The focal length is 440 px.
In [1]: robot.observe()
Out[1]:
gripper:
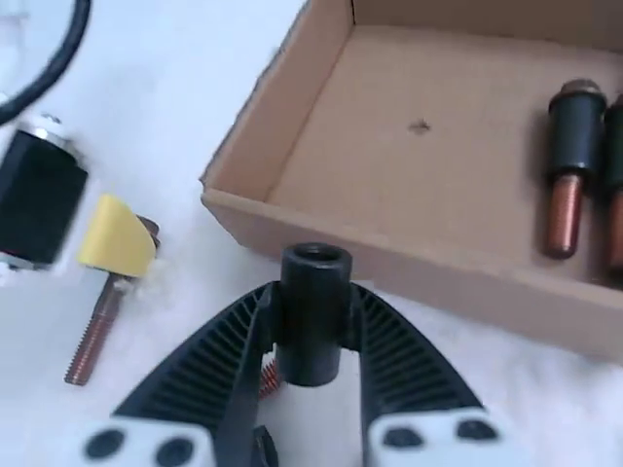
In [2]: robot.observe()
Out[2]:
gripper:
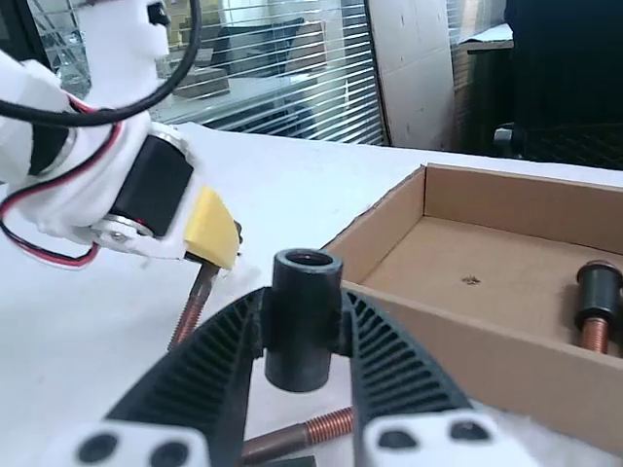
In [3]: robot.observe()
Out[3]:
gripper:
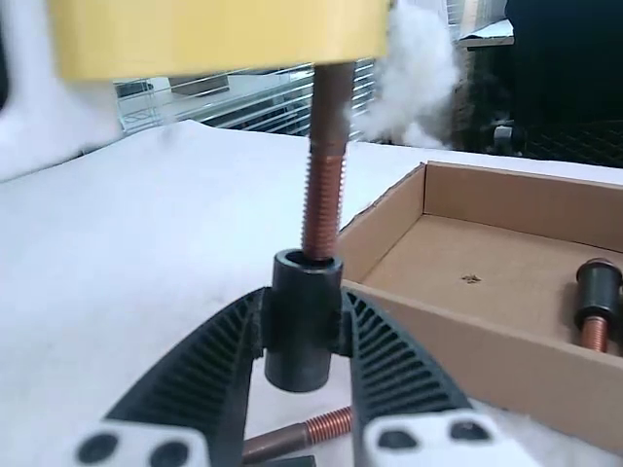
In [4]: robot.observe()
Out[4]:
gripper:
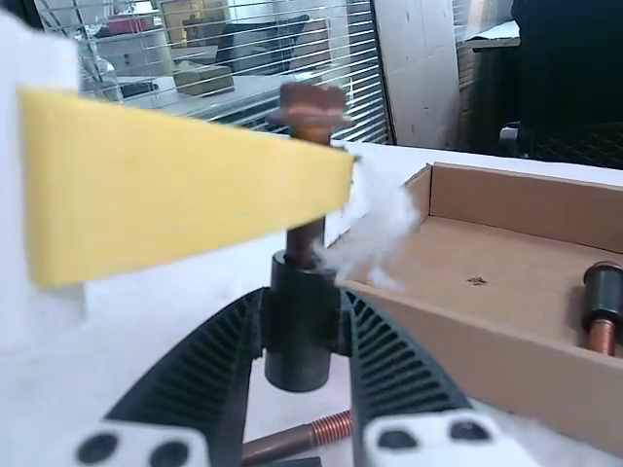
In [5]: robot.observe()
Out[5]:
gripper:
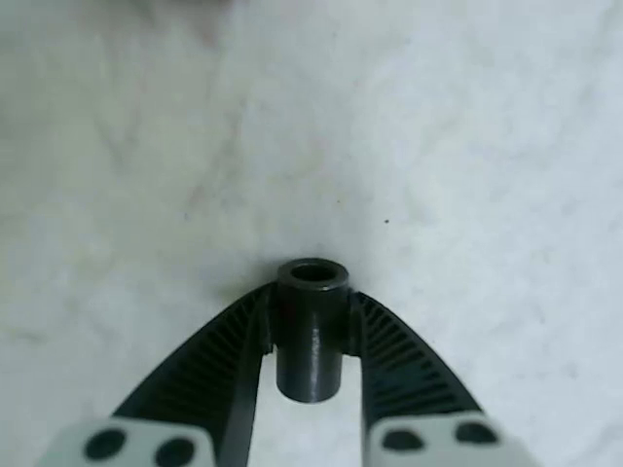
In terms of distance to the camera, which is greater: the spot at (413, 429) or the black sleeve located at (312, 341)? the black sleeve located at (312, 341)
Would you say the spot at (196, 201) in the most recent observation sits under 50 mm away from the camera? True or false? false
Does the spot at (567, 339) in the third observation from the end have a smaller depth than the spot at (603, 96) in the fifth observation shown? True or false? false
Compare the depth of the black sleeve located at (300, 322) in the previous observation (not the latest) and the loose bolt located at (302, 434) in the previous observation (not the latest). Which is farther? the loose bolt
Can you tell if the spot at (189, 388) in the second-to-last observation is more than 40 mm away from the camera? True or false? true
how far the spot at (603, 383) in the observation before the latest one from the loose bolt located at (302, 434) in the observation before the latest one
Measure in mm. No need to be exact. approx. 113 mm
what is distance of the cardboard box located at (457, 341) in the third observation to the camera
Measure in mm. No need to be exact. approx. 183 mm
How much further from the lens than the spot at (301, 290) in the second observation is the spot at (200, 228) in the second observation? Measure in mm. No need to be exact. approx. 72 mm
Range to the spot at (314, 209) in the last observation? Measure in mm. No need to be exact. approx. 113 mm
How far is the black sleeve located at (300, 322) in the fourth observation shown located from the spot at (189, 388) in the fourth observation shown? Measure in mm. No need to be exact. approx. 35 mm
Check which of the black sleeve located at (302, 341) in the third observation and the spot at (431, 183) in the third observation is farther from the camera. the spot at (431, 183) in the third observation
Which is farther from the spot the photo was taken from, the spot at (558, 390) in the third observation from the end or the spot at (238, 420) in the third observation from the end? the spot at (558, 390) in the third observation from the end
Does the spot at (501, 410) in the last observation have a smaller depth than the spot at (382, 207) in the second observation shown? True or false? true
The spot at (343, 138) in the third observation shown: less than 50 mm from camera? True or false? false
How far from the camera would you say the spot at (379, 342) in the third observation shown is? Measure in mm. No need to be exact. approx. 100 mm
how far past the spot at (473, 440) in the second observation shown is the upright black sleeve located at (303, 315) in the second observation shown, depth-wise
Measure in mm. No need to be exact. approx. 39 mm
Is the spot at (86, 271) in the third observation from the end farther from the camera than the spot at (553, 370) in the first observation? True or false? true
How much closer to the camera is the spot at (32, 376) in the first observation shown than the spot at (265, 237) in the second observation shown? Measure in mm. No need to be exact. 158 mm
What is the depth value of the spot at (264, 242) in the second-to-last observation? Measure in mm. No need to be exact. approx. 342 mm
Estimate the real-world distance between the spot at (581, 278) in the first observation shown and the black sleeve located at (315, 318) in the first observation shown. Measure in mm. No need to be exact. approx. 106 mm
